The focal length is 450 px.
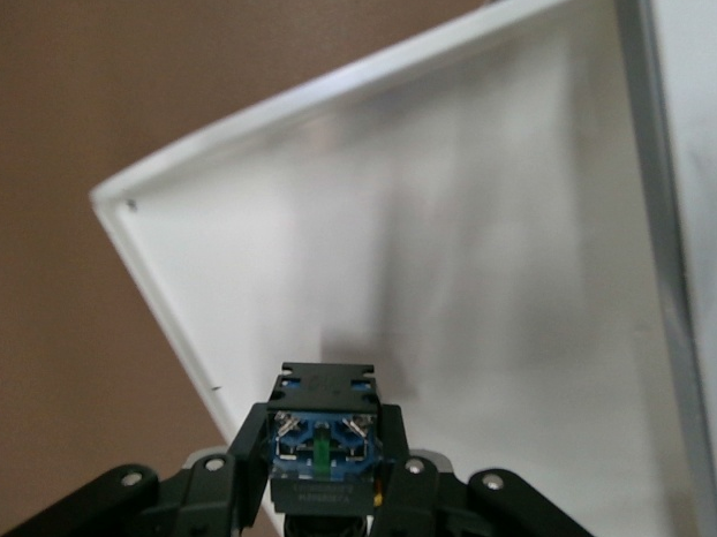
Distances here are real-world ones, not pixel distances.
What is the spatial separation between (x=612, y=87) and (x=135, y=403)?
0.501 m

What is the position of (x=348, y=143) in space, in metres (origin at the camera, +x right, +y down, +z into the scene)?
(-0.004, -0.047, 0.168)

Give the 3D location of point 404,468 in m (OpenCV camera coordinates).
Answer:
(0.012, 0.052, 0.115)

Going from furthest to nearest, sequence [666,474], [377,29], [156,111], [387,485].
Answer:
[156,111] > [377,29] > [666,474] > [387,485]

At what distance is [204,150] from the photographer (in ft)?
0.504

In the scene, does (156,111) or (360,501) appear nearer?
(360,501)

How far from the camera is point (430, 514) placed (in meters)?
0.095

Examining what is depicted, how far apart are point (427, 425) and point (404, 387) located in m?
0.024

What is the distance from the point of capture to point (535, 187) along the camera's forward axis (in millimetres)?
165

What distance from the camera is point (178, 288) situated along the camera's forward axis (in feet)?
0.643

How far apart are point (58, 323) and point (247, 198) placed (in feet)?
1.241

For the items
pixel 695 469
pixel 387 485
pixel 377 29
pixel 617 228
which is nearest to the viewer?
pixel 387 485

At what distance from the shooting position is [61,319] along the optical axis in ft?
1.454

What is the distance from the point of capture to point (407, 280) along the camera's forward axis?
18.7cm

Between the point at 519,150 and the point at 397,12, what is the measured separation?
0.233 metres

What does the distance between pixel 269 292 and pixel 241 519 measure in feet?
0.309

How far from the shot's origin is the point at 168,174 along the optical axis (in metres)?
0.173

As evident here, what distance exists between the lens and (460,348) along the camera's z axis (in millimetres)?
196

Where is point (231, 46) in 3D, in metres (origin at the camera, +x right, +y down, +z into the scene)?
(-0.101, -0.176, 0.350)

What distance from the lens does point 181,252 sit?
7.49 inches

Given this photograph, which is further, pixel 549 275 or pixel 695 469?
pixel 549 275

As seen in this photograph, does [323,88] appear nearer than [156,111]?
Yes

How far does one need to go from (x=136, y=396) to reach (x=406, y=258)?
407mm
